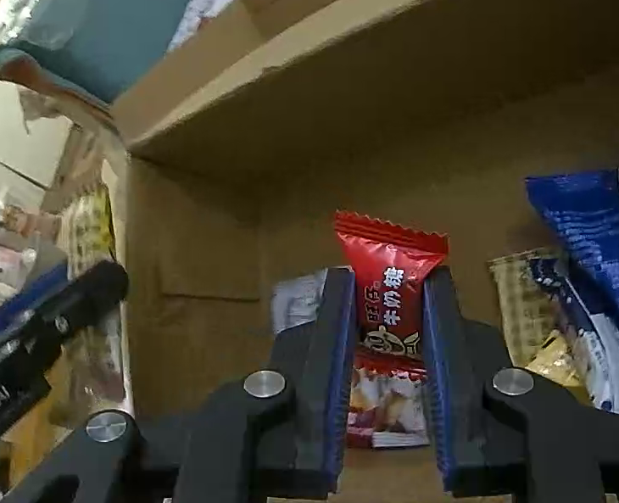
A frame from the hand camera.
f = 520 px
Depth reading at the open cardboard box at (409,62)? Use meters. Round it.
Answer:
0.20
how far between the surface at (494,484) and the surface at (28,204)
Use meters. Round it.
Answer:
2.73
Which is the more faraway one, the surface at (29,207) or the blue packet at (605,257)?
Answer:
surface at (29,207)
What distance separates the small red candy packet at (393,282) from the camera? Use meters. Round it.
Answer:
0.11
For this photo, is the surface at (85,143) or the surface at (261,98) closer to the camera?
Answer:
surface at (261,98)
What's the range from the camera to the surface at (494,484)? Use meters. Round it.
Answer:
0.07
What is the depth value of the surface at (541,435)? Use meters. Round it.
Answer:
0.07
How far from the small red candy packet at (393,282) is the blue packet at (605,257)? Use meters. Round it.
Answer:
0.11
